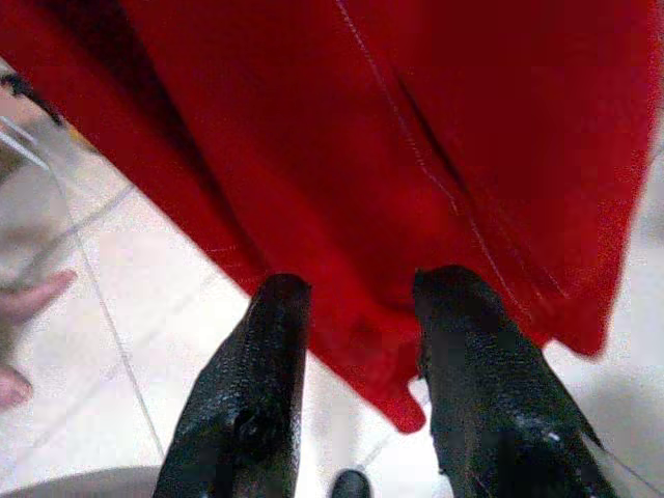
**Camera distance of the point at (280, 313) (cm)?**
7.6

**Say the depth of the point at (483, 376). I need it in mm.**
62

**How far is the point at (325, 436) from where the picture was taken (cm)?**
68.1

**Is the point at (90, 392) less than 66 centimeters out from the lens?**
nope

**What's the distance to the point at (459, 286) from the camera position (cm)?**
8.3

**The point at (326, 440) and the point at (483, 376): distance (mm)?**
686

